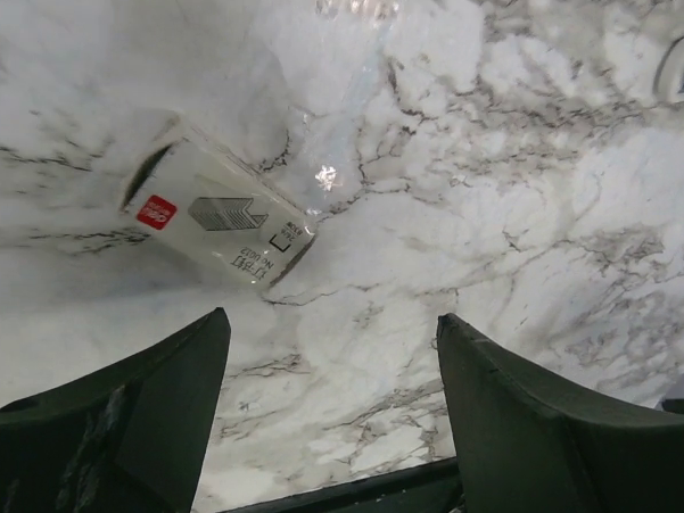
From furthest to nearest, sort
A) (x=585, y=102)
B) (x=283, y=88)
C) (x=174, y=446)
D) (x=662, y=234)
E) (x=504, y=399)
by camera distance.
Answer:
(x=662, y=234)
(x=585, y=102)
(x=283, y=88)
(x=174, y=446)
(x=504, y=399)

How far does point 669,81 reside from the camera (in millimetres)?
211

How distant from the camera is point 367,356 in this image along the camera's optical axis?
23.0cm

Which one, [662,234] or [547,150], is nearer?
[547,150]

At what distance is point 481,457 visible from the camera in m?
0.097

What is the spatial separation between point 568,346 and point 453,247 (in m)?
0.190

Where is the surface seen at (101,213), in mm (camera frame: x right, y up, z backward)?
(-72, 13, -134)

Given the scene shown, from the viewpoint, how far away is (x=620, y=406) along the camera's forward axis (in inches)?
2.76

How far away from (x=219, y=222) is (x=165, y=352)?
0.146 ft

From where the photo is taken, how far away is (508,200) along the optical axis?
21.3 cm

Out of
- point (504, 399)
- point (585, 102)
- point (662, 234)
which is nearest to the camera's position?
point (504, 399)

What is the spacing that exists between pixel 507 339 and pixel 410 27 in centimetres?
21.0

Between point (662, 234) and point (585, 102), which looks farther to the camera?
point (662, 234)

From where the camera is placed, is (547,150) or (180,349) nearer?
(180,349)

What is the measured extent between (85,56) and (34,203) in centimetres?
4.3

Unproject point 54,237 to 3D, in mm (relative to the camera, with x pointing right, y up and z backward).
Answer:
(-85, 6, -131)

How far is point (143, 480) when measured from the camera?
88 mm

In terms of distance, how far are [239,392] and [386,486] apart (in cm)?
18.7

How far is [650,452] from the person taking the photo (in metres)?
0.046

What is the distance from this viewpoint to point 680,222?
0.310 m

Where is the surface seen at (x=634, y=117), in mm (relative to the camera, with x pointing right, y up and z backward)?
(148, 70, -222)

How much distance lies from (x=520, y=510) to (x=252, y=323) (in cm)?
12.8

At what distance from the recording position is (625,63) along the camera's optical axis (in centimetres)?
19.9
